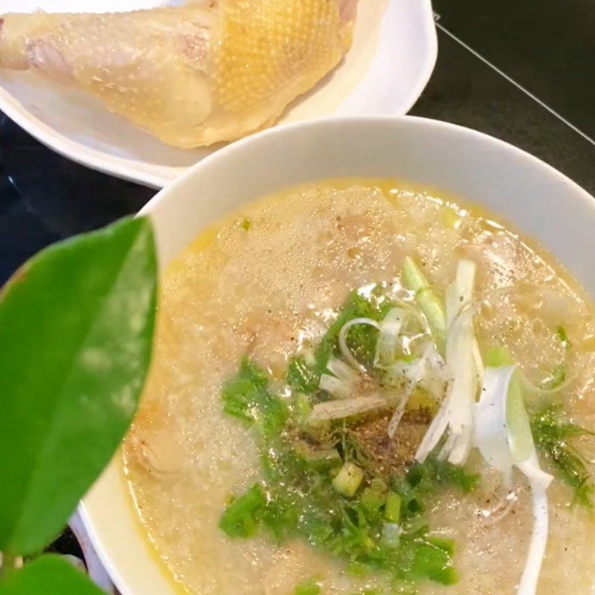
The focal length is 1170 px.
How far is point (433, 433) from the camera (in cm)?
32.1
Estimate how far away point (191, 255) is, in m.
0.353
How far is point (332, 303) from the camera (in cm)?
35.1
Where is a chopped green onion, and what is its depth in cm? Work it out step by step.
Position in the image: (458, 375)
Endpoints: (449, 461), (467, 260)
Size in the image = √((467 − 449)² + (461 − 260)²) = 202 px
Real size ≈ 5.6 cm
Distance = focal length × real size / size in the image = 1170 × 5.6 / 202 = 32.4 cm
